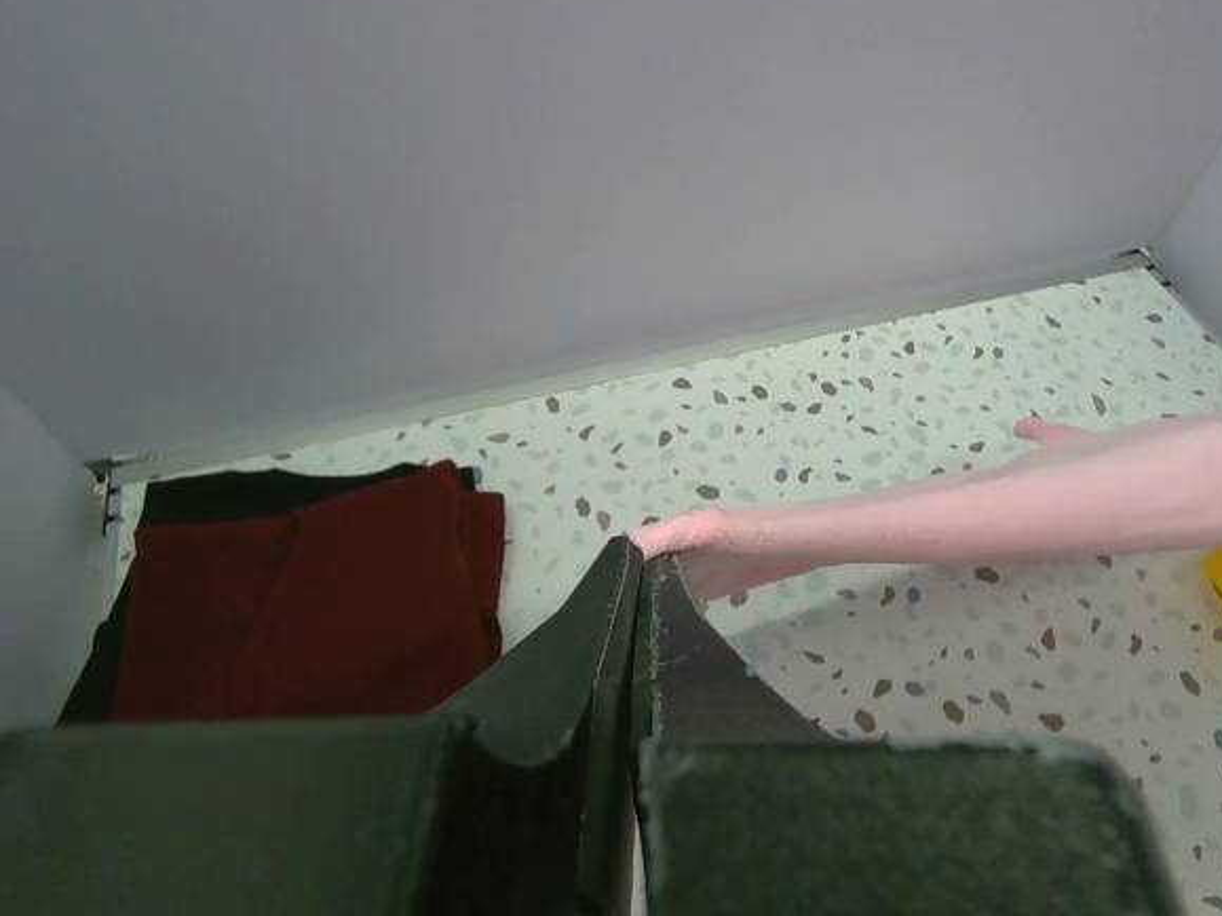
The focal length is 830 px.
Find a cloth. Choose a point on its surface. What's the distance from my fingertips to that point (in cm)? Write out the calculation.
Where the fingertips would meet: pixel (643, 552), depth ≈ 14.8 cm
Cloth: pixel (349, 604), depth ≈ 59.3 cm
Ahead = object depth - fingertip depth = 59.3 - 14.8 = 44.5 cm
Right of the fingertips ≈ -23.8 cm
Down from the fingertips ≈ 11.2 cm
Total distance = sqrt(ahead^2 + right^2 + down^2) = sqrt(44.5^2 + (-23.8)^2 + 11.2^2) = 51.7 cm
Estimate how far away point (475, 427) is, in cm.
77.4
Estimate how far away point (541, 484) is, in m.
0.739
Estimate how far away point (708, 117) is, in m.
0.658
